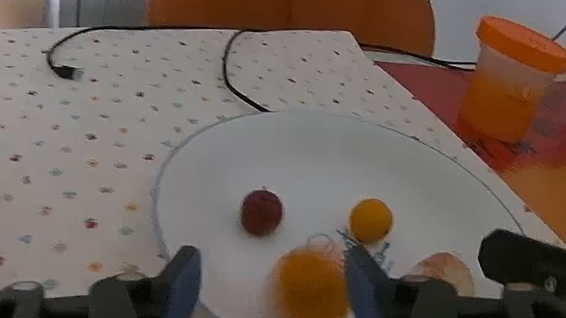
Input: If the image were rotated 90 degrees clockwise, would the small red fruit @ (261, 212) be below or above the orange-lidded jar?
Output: Above.
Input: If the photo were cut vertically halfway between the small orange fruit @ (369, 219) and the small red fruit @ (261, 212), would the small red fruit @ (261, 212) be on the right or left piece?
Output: Left.
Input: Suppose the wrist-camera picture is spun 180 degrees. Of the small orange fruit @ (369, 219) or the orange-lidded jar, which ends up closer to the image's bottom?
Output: The orange-lidded jar.
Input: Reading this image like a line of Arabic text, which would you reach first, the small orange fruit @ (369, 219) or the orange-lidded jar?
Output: The orange-lidded jar.
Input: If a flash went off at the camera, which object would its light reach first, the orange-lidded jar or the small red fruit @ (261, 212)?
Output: The small red fruit.
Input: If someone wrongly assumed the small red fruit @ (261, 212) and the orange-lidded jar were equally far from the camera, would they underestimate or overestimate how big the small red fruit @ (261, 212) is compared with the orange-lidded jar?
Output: Overestimate.
